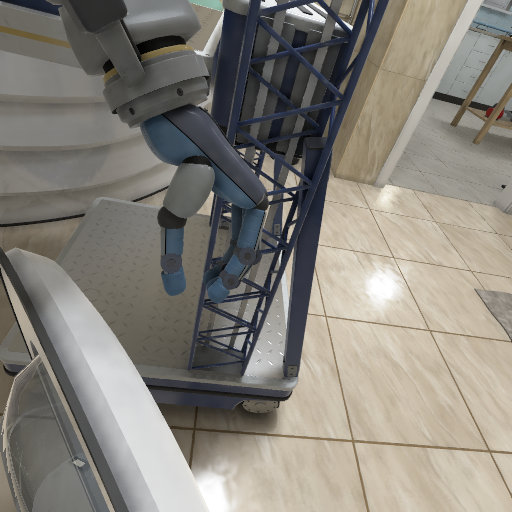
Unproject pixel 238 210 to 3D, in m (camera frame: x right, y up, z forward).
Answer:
(-0.014, 0.035, 0.262)

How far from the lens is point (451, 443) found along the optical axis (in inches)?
36.03

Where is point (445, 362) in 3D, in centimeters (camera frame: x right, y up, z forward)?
(63.8, -35.8, 113.1)

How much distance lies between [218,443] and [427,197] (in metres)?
1.962

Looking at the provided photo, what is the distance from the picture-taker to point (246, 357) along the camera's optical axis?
26.54 inches

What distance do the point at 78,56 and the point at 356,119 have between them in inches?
73.76

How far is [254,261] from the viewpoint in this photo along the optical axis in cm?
25.9

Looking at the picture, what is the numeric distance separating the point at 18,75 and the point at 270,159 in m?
1.361

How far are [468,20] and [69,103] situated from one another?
67.49 inches

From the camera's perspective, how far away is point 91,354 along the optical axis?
167 millimetres

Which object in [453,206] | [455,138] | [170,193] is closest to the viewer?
[170,193]

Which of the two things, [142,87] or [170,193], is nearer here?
[142,87]

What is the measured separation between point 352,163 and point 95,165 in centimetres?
140.6

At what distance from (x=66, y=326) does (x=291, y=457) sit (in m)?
0.786

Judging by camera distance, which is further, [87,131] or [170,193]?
[87,131]

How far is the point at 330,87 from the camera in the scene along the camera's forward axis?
346 mm

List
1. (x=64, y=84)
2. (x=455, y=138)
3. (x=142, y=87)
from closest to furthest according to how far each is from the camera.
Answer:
(x=142, y=87) < (x=64, y=84) < (x=455, y=138)

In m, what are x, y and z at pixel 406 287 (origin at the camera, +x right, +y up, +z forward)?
(0.622, -0.130, 1.387)

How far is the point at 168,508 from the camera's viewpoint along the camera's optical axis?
14.2 centimetres

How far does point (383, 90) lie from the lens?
5.634 feet

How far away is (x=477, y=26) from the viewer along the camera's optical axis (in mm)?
4496

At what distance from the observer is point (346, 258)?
1444mm

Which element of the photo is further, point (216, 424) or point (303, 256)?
point (216, 424)
